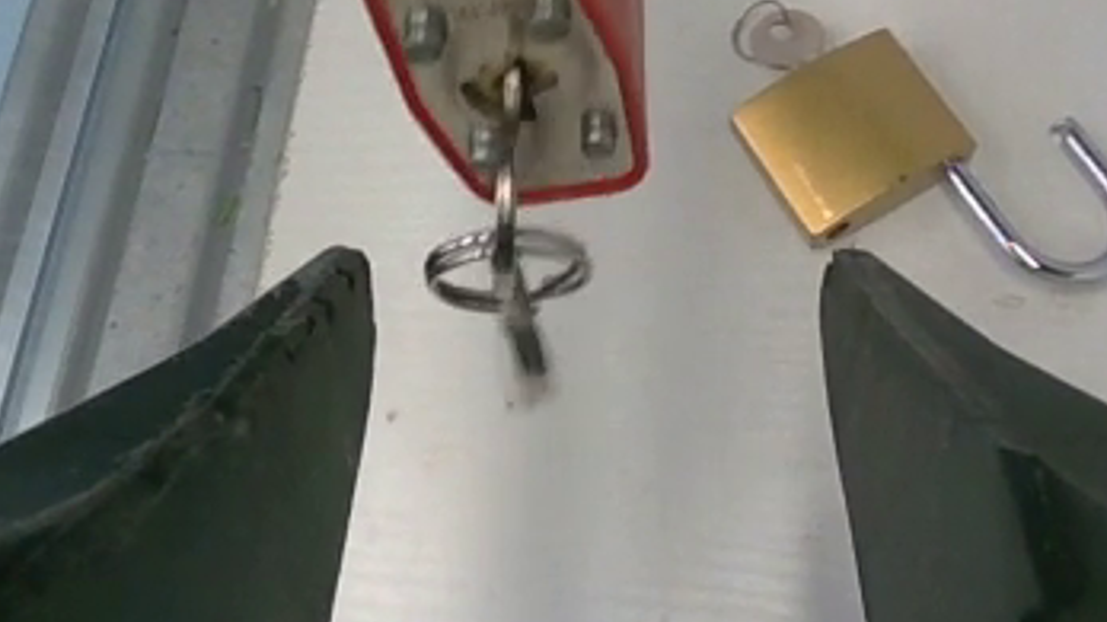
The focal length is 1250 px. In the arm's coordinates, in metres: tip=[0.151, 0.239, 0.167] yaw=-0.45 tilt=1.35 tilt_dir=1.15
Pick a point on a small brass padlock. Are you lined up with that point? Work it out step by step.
Small brass padlock: at (850, 135)
Going straight down, the gripper lands at: (598, 276)
Offset right in the image ≈ 0.044 m
Offset up in the image ≈ 0.087 m
Image right, in the arm's axes = (cos(yaw), sin(yaw)) = (cos(-0.45), sin(-0.45)) = (0.900, -0.435)
Image up, in the arm's axes = (-sin(yaw), cos(yaw)) = (0.435, 0.900)
Move = offset right × image right + offset up × image up = 0.044 × (0.900, -0.435) + 0.087 × (0.435, 0.900) = (0.077, 0.059) m
New position = tip + move = (0.151, 0.239) + (0.077, 0.059) = (0.228, 0.298) m
Distance to move = √(0.077² + 0.059²) = 0.097 m
Lined up (within 0.02 m)? 0.097 ≥ 0.02, so no
